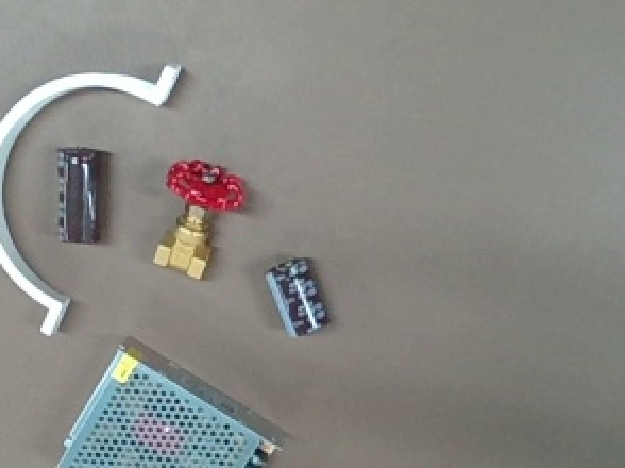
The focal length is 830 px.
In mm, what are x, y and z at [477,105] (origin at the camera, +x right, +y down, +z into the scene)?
(103, -81, 558)

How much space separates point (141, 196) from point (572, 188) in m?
0.284

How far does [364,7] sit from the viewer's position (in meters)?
0.549

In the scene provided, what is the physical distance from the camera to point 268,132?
21.91 inches

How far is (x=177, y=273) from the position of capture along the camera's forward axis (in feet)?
1.855

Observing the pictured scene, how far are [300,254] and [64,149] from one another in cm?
17.2

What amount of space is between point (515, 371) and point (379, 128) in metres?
0.189

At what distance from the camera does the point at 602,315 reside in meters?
0.575

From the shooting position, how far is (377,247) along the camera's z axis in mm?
567

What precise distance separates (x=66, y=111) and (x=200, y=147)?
0.309 feet

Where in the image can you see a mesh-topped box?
(164, 447)

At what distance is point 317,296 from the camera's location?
0.545 metres

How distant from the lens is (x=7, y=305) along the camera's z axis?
56.5 cm

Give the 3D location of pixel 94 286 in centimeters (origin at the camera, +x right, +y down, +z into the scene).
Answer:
(-15.3, 3.6, 56.5)

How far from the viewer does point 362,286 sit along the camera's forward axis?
0.569 metres
